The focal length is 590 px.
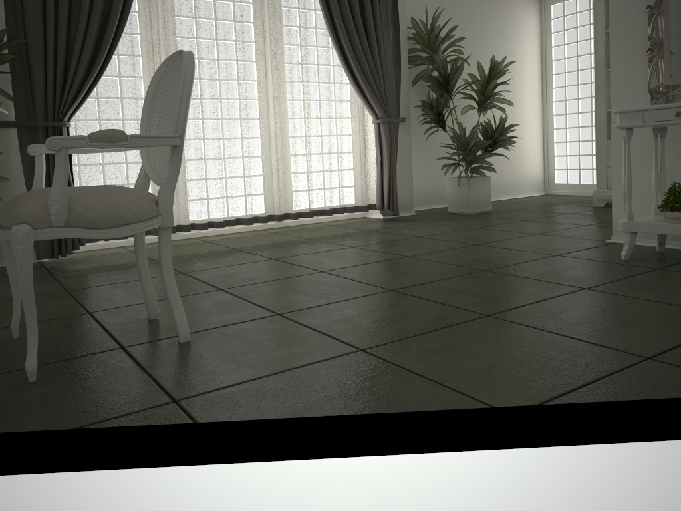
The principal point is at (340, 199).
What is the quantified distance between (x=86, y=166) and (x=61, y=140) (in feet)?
8.54

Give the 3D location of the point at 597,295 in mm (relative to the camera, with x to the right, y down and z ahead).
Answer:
(1067, 397, 2436)

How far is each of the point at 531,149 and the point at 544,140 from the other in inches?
10.1

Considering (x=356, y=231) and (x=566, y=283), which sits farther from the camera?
(x=356, y=231)

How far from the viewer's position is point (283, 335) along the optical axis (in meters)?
2.10

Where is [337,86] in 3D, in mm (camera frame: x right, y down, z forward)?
(-27, -1028, 5307)

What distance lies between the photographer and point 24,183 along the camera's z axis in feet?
13.2

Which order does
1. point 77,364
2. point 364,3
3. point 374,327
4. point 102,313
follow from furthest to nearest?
point 364,3 → point 102,313 → point 374,327 → point 77,364

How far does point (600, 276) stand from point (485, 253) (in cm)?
83

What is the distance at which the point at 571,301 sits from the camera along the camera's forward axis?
237cm

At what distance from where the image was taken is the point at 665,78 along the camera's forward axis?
3.32 m

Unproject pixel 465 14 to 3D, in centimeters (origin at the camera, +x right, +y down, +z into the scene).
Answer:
(142, -210, 667)

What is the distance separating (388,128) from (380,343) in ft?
11.7

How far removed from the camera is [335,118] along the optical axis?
210 inches

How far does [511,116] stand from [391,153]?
2509mm

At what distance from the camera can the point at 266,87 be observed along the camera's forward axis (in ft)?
16.4

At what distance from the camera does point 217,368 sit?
5.90 feet

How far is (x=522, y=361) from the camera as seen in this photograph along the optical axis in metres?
1.73

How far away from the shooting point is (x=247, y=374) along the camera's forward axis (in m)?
1.74

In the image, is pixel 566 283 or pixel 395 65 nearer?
pixel 566 283

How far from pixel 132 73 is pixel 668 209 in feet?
11.8

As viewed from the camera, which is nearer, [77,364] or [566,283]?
[77,364]

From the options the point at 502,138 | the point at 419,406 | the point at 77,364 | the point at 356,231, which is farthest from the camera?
the point at 502,138
